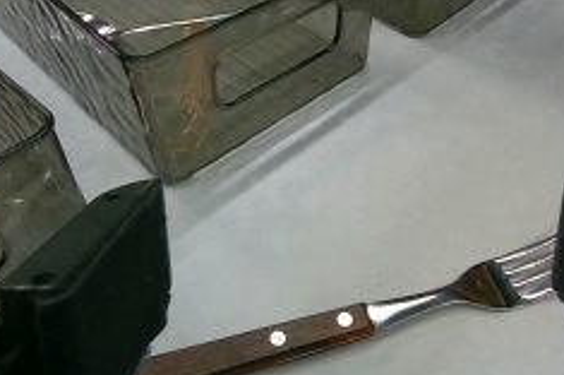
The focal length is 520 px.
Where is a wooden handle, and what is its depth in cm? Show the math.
Pixel: (188, 368)
Edges: (235, 335), (248, 374)
Apparent span = sqrt((248 - 235)^2 + (374 - 335)^2) = 41 px
Actual span ≈ 1.5 cm
Distance from the camera = focal length * actual span / apparent span = 520 * 1.5 / 41 = 19.0 cm
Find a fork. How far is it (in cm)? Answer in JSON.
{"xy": [507, 282], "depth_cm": 22.3}
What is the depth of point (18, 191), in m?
0.18
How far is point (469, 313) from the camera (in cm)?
21.4
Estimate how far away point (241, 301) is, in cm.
21.6
